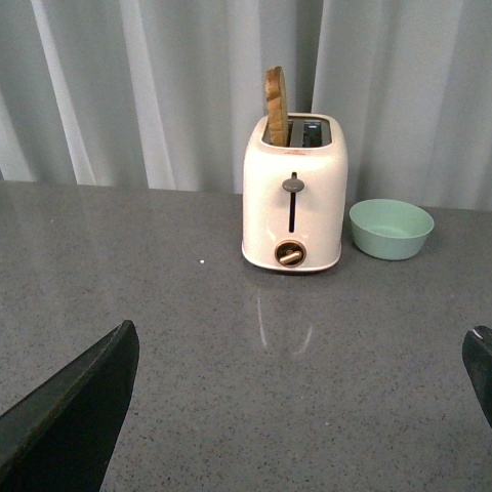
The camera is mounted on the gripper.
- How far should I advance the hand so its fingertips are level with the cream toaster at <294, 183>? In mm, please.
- 350 millimeters.
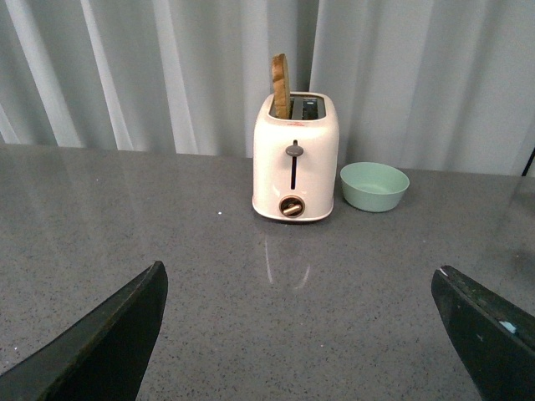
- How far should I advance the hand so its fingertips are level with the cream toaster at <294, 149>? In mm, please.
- 349 millimeters.
